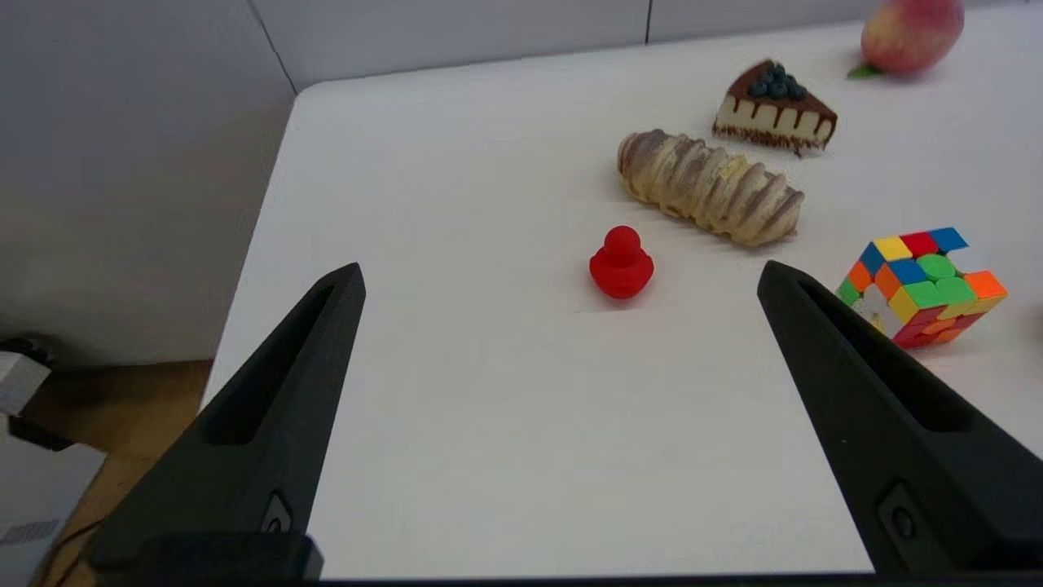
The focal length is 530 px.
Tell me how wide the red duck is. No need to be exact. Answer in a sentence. The red duck is approximately 4 cm in width.
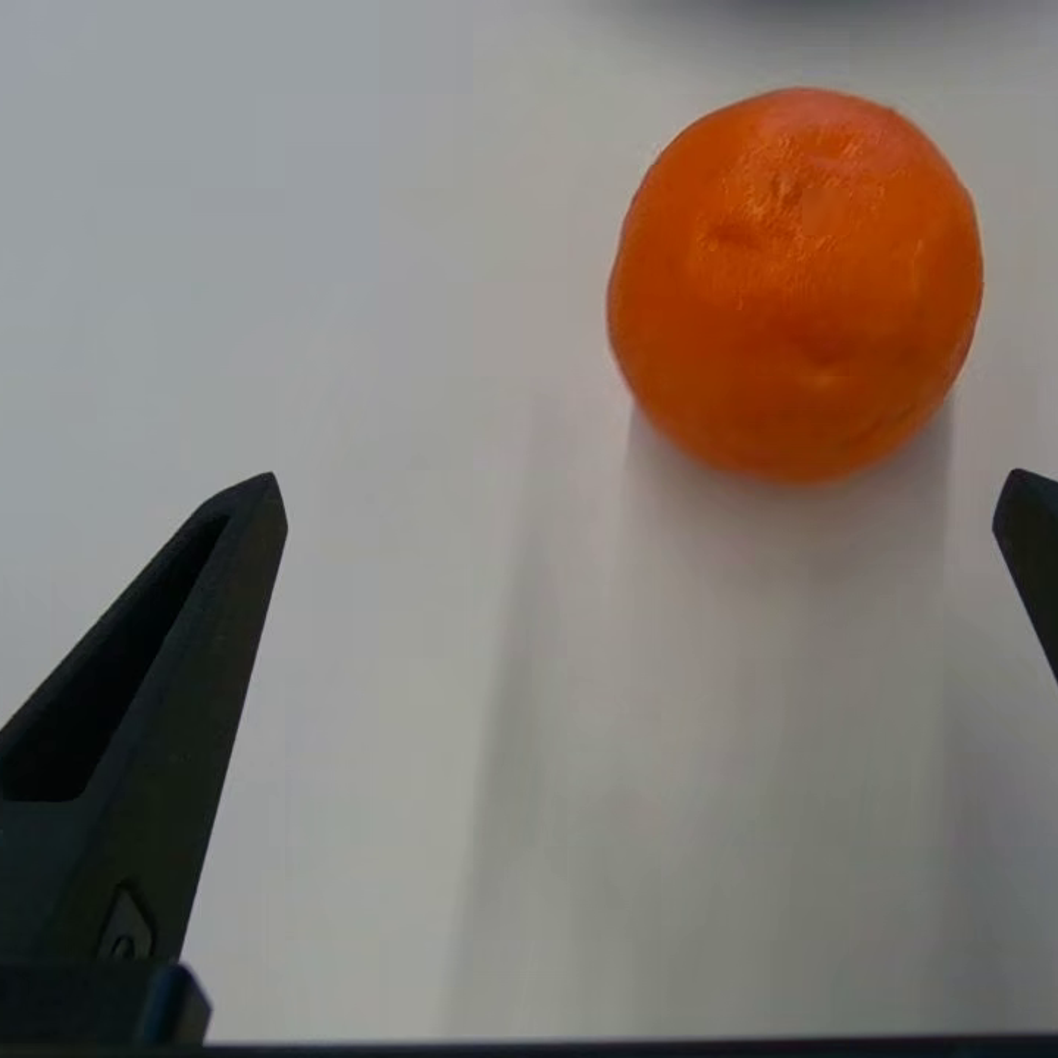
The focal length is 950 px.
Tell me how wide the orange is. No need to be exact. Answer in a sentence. The orange is approximately 7 cm in width.
